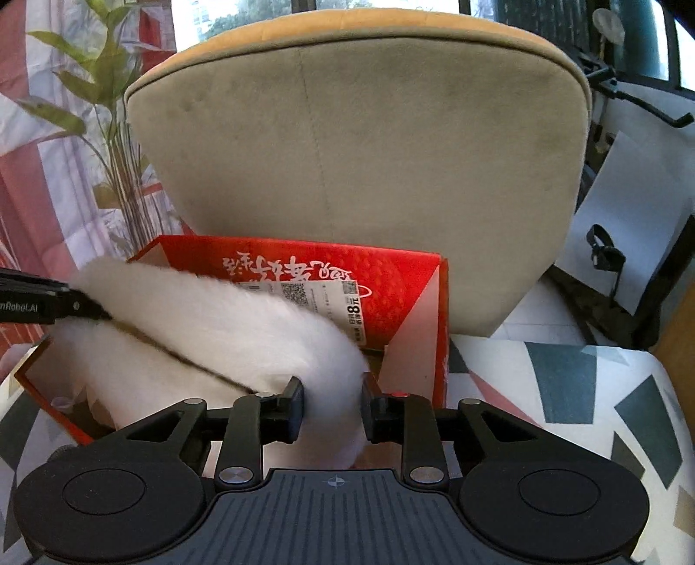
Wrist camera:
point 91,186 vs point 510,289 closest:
point 510,289
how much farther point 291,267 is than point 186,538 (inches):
10.2
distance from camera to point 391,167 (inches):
8.4
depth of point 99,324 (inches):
7.0
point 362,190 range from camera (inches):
9.3
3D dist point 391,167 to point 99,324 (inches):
9.0
